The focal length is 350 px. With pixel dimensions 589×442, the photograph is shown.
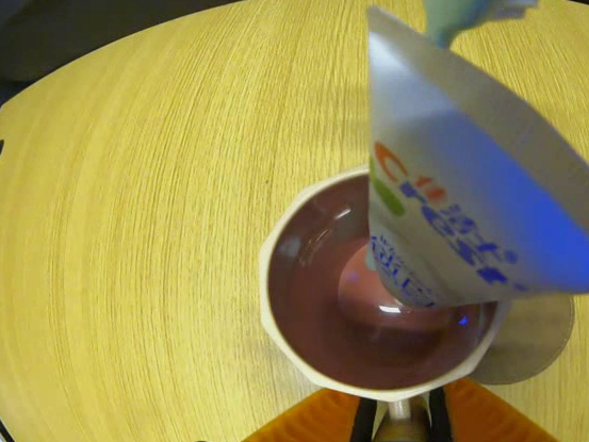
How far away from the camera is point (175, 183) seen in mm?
293

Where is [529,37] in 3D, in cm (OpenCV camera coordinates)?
(21.9, -22.7, 24.3)

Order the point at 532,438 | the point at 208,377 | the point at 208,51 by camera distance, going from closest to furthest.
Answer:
1. the point at 532,438
2. the point at 208,377
3. the point at 208,51

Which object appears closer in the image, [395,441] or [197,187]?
[395,441]

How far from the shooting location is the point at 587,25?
0.723ft

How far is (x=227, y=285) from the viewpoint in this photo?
256mm

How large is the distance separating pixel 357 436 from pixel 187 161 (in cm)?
27.4

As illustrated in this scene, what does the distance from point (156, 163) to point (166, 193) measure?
0.04 meters

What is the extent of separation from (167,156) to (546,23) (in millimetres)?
421

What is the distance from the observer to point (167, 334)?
265mm

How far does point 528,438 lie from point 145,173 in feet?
1.14

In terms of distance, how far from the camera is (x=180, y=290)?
269 millimetres

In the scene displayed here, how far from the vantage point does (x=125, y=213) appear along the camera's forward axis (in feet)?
1.01

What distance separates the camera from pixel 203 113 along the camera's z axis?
0.30 m

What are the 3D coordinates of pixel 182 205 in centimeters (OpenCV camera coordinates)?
(-9.8, -1.6, 28.5)

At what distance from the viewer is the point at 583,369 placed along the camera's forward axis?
15.9 cm

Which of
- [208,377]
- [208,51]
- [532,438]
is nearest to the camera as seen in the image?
[532,438]

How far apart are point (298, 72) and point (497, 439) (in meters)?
0.32

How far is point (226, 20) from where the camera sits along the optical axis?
1.143 feet

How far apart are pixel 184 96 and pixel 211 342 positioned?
0.856 ft

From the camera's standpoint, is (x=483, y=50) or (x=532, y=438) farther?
(x=483, y=50)

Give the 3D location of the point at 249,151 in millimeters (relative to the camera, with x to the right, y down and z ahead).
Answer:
(-39, -63, 276)
